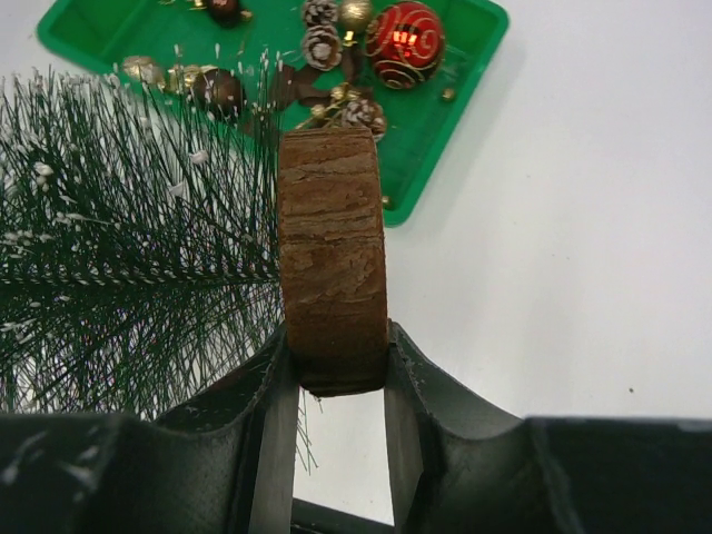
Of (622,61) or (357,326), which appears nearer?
(357,326)

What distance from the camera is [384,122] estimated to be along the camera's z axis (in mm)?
418

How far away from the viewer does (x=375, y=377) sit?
121 millimetres

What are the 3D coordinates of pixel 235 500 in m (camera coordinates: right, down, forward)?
(-0.017, 0.031, 0.059)

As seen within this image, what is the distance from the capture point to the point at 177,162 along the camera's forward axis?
0.145m

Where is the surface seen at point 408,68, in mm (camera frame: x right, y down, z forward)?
(49, -188, 404)

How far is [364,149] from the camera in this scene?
11.5 cm

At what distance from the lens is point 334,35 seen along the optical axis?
0.435 metres

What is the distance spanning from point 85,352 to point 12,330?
0.083ft

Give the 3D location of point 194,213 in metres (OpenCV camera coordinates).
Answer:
(-0.054, -0.019, 0.146)

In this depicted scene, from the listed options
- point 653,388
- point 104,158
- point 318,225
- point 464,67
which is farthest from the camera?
point 464,67

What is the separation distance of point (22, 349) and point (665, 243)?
1.721 feet

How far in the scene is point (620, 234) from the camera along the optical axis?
440 millimetres

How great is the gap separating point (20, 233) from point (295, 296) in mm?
106

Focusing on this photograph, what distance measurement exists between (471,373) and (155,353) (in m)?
0.313

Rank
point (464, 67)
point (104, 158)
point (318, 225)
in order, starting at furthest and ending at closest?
point (464, 67)
point (104, 158)
point (318, 225)

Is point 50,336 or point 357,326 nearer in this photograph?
point 357,326

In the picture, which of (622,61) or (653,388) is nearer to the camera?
(653,388)

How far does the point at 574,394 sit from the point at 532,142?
256mm

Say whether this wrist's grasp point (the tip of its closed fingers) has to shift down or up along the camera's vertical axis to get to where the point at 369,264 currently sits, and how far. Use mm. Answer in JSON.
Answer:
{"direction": "up", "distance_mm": 22}

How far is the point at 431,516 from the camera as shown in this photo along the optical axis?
6.6cm

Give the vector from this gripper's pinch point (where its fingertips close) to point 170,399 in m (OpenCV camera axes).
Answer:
(-0.065, 0.028, 0.012)

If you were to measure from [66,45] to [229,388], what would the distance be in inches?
17.46

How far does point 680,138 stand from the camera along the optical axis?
0.466 meters

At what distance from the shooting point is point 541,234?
436 millimetres

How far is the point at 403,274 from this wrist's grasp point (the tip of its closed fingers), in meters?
0.276

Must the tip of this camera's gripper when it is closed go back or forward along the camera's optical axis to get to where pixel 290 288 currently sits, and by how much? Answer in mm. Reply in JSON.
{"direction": "back", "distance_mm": 40}
